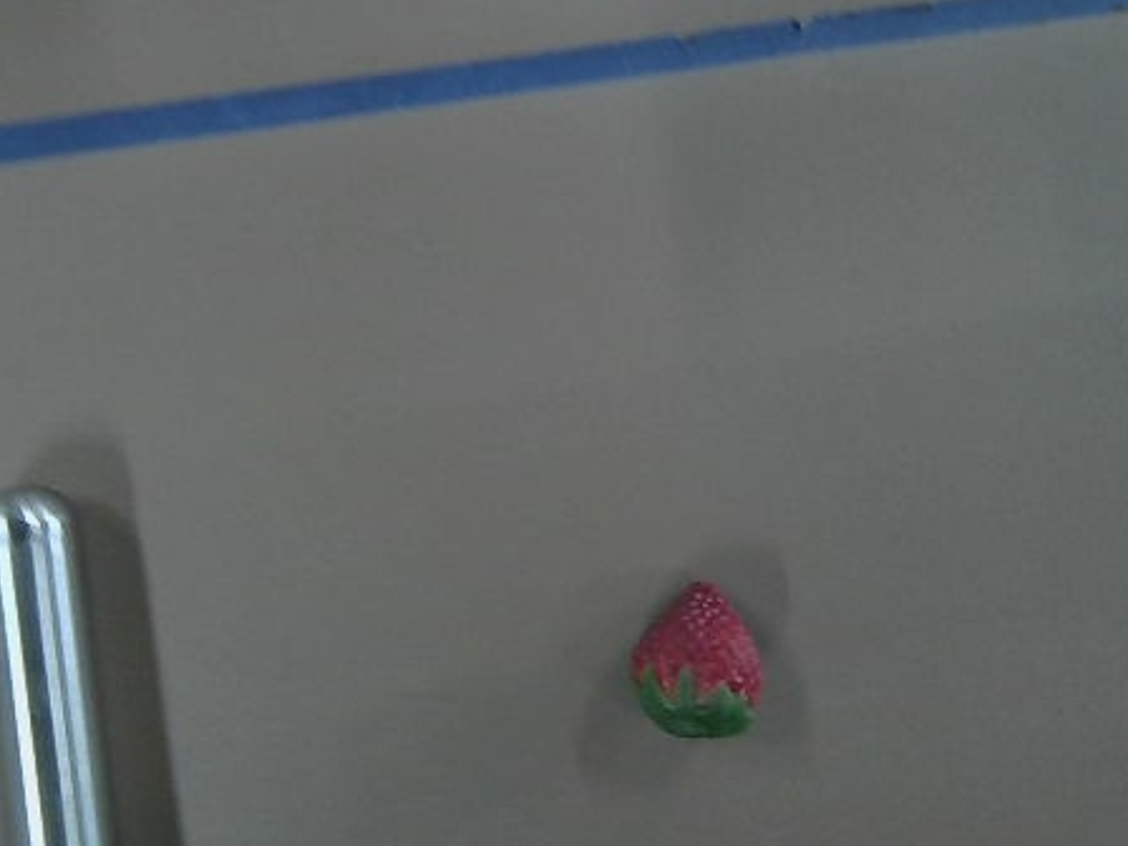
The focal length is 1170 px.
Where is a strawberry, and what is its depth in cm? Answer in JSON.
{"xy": [693, 660], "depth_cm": 27.3}
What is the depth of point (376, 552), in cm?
29.2
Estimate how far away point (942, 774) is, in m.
0.304
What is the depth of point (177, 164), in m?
0.289
